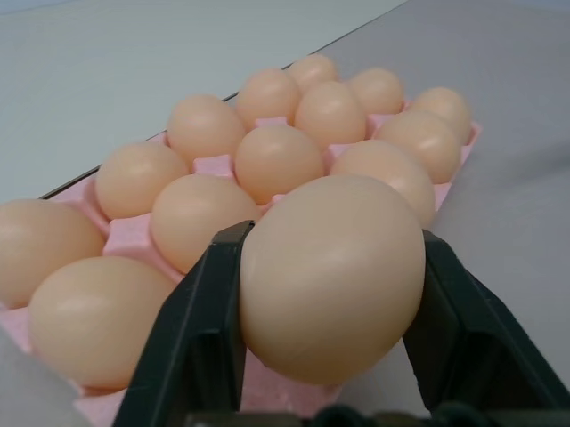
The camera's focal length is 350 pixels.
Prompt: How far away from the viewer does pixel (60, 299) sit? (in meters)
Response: around 0.090 meters

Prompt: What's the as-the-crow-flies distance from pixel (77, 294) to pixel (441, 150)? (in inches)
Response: around 5.6 inches

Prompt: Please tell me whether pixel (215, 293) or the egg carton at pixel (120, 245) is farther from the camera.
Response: the egg carton at pixel (120, 245)

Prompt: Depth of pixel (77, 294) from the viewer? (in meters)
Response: around 0.091 meters

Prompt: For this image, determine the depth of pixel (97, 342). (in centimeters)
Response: around 8.9 centimeters

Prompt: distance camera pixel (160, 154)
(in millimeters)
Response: around 139 millimeters

